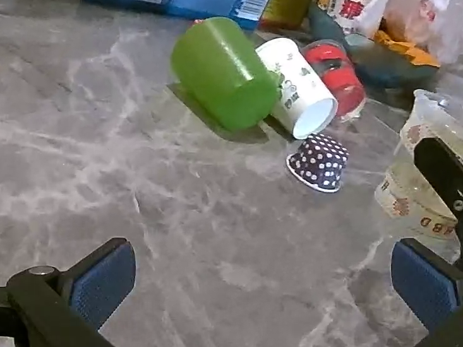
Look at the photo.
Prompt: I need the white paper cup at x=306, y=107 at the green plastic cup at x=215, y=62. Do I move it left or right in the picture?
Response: Left.

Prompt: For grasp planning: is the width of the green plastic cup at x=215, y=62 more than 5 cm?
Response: Yes.

